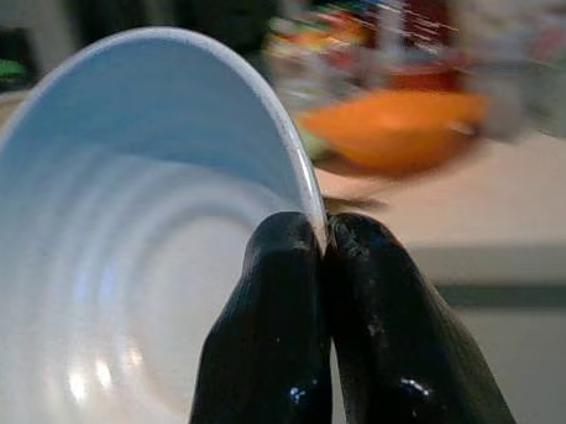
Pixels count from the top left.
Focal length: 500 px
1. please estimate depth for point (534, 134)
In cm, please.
57 cm.
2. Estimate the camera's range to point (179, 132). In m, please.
0.16 m.
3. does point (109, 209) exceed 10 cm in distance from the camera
Yes.
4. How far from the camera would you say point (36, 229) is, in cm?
18 cm.
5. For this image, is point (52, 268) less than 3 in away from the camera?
No.
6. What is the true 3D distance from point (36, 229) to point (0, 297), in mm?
27 mm.
